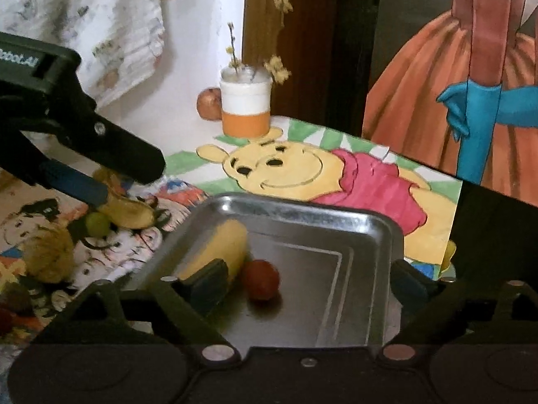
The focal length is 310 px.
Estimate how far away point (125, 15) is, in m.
0.328
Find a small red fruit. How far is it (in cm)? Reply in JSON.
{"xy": [260, 279], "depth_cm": 20.9}
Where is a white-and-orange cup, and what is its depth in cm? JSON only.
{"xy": [246, 104], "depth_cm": 43.4}
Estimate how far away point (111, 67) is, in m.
0.346
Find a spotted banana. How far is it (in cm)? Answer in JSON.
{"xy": [129, 213], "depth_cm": 25.8}
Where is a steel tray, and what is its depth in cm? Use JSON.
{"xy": [305, 208], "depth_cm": 29.6}
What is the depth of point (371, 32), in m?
0.583
